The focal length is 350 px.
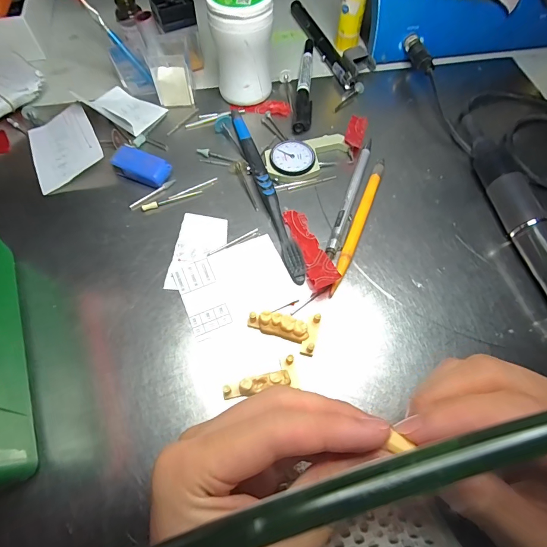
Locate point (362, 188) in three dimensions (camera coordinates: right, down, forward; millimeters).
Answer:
(72, -68, 284)

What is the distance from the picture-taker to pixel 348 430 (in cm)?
13.3

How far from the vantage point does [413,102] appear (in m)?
0.36

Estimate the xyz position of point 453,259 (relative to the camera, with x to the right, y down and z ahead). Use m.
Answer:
(0.133, -0.010, 0.263)

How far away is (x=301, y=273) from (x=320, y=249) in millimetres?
27

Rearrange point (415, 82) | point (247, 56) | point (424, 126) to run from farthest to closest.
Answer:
point (415, 82) → point (424, 126) → point (247, 56)

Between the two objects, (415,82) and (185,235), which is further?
(415,82)

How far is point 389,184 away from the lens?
292mm

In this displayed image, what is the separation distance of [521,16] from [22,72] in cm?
47.9

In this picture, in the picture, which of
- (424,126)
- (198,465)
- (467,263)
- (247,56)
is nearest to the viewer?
(198,465)

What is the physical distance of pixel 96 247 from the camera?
0.881ft

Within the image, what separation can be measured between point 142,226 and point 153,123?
0.360 feet

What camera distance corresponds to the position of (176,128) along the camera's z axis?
0.32m

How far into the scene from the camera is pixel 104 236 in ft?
0.90

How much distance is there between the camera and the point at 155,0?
1.042ft

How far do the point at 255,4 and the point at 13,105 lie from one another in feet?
0.76

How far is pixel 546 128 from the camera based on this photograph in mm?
328

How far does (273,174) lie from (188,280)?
0.368 feet

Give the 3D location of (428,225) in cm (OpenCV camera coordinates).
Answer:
(12.2, -3.8, 27.9)

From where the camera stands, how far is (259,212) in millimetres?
279

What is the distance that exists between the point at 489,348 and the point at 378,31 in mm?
305

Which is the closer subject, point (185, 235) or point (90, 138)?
point (185, 235)

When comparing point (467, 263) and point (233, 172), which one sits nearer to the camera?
point (467, 263)
